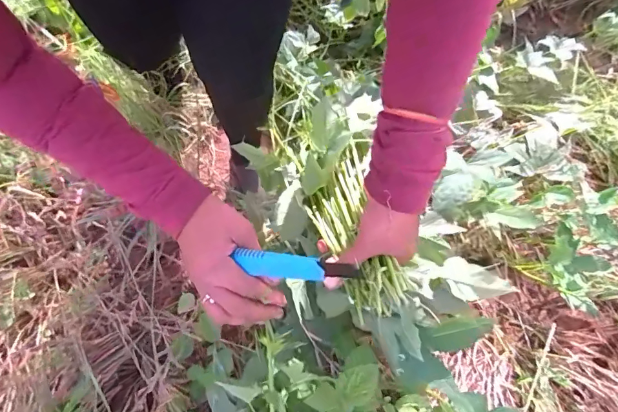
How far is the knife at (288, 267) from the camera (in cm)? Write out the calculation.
Edge pixels: (231, 257), (359, 274)
Real span across the line of sight ≈ 11.7 cm
Span in pixels = √((359 − 231)² + (274 − 257)²) = 129 px
Focal length ≈ 420 px
Depth = focal length × real span ÷ span in pixels = 420 × 11.7 ÷ 129 = 38.1 cm
